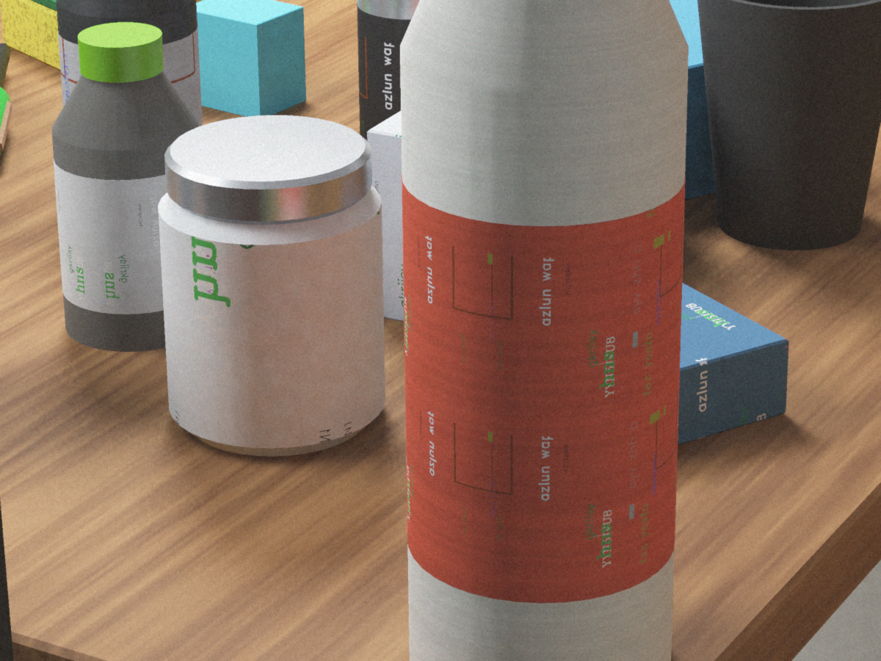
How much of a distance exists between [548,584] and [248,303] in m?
0.191

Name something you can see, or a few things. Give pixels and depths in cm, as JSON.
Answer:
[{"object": "jar", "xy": [272, 284], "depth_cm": 88.5}]

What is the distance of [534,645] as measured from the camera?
747mm

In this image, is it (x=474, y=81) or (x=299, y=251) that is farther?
(x=299, y=251)

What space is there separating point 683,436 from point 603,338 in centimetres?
21.4

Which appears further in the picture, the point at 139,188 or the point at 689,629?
the point at 139,188

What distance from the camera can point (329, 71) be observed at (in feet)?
4.248

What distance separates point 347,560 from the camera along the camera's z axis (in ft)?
2.786

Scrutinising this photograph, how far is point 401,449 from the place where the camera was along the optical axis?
3.019 feet

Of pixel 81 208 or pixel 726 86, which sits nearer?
pixel 81 208

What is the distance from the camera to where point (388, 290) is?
101.7 centimetres

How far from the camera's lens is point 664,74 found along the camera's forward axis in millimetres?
697

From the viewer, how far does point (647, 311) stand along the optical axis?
0.719 meters

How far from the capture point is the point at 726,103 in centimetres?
106.6

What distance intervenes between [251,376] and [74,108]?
14.0 centimetres

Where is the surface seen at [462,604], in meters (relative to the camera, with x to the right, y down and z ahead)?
(0.006, 0.075, 0.750)

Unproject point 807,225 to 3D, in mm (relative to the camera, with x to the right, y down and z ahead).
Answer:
(145, -41, 1076)

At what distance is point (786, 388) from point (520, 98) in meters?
0.284
